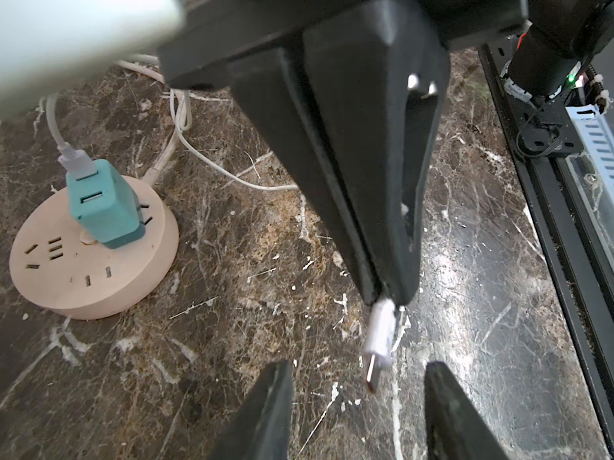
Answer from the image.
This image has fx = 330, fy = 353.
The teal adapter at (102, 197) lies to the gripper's left.
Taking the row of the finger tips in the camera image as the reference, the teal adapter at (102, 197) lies above it.
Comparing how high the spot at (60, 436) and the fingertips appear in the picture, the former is lower.
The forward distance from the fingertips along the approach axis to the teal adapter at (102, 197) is 12.1 cm.
